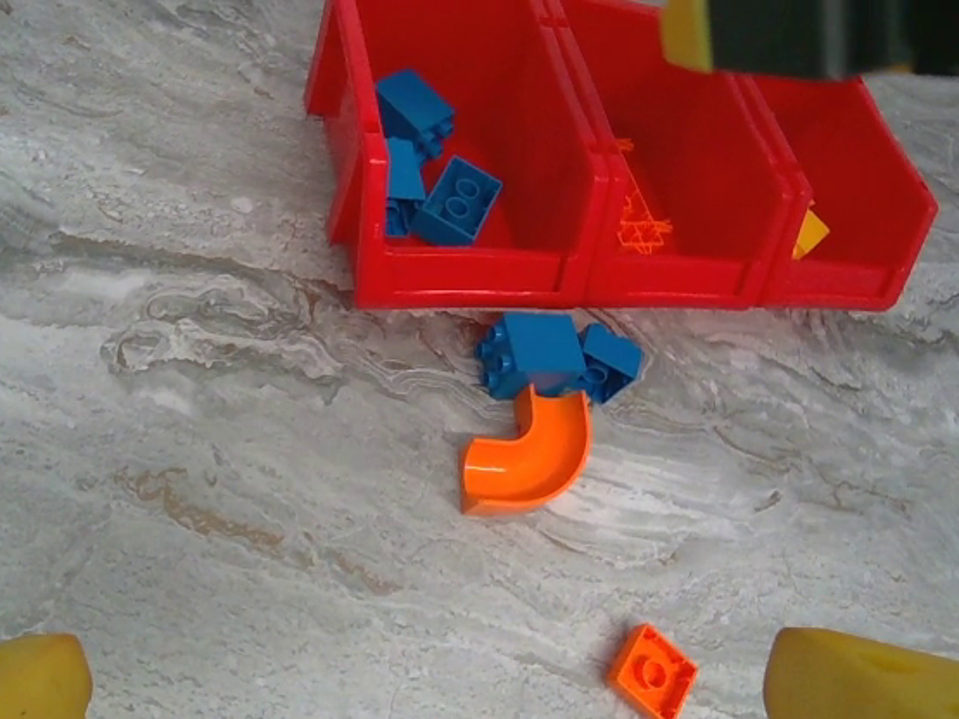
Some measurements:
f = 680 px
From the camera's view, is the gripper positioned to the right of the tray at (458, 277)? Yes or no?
No
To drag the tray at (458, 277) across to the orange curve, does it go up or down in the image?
Down
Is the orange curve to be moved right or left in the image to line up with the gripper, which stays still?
Left
